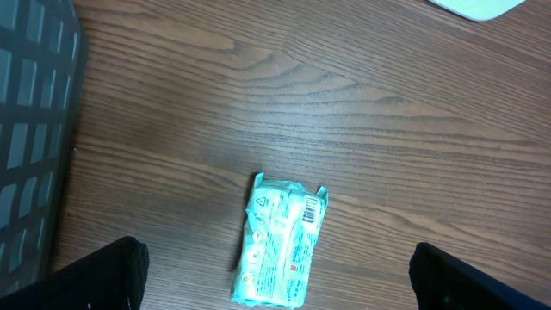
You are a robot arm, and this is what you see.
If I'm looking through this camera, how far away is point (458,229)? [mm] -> 329 millimeters
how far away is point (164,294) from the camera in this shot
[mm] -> 277 millimeters
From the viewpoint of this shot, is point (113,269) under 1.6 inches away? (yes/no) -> no
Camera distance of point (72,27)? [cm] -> 20.1 centimeters
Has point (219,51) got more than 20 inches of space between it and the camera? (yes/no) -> no
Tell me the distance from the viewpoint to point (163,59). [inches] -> 10.2 inches
